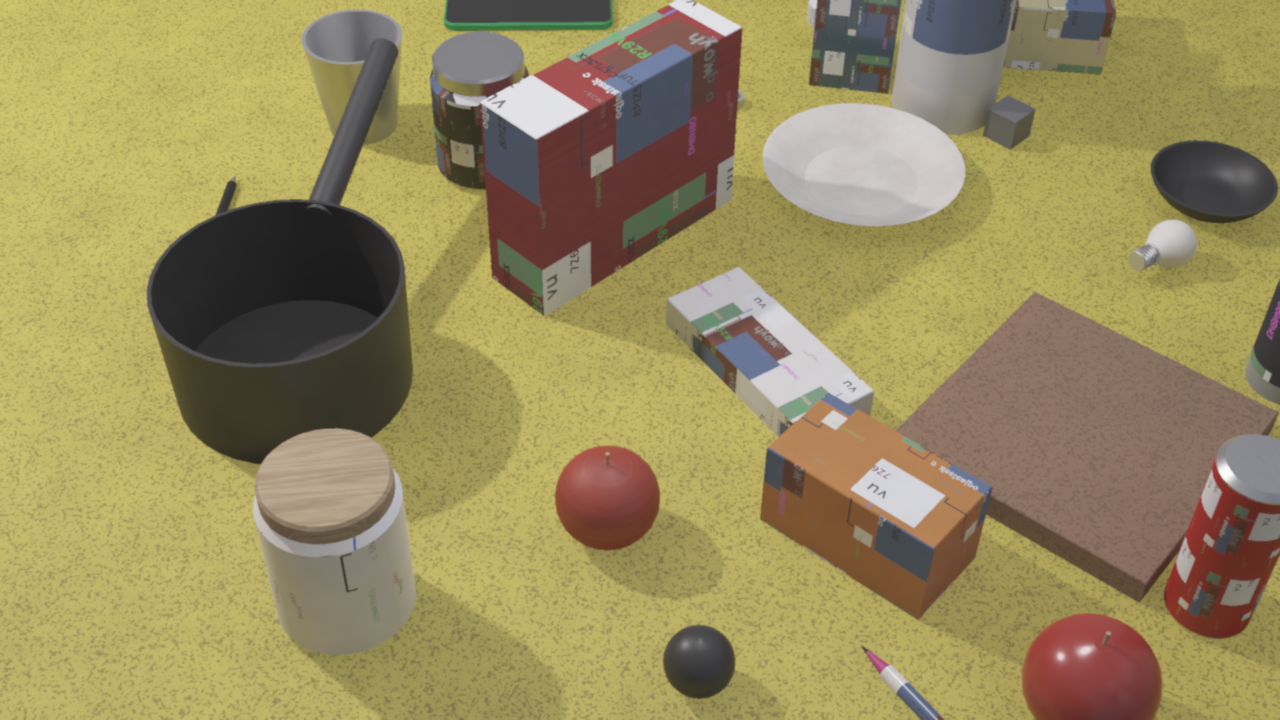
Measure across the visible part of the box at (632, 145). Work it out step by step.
Actual size ≈ 21.6 cm
Edges: (488, 221), (738, 91)
Apparent size = √((738 - 488)² + (221 - 91)²) = 282 px
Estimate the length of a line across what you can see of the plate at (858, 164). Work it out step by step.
Actual size ≈ 16.1 cm
Edges: (764, 164), (964, 164)
Apparent size = 964 - 764 = 200 px
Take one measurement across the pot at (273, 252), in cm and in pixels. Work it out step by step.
Actual size ≈ 16.1 cm
Edges: (159, 258), (398, 247)
Apparent size = √((398 - 159)² + (258 - 247)²) = 239 px
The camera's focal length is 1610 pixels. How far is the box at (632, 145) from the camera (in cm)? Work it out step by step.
Distance from the camera = focal length · actual size / apparent size = 1610 · 21.6 / 282 = 123.3 cm
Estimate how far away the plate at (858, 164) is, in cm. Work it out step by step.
Distance from the camera = focal length · actual size / apparent size = 1610 · 16.1 / 200 = 129.6 cm
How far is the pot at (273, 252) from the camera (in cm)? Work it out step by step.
Distance from the camera = focal length · actual size / apparent size = 1610 · 16.1 / 239 = 108.5 cm
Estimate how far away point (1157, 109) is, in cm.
138.9
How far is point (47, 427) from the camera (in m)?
1.102
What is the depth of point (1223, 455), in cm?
91.5
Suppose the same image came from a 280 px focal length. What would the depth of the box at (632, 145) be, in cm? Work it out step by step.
Distance from the camera = focal length · actual size / apparent size = 280 · 21.6 / 282 = 21.4 cm
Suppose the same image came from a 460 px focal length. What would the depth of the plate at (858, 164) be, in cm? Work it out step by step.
Distance from the camera = focal length · actual size / apparent size = 460 · 16.1 / 200 = 37.0 cm
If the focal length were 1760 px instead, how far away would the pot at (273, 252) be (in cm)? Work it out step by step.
Distance from the camera = focal length · actual size / apparent size = 1760 · 16.1 / 239 = 118.6 cm
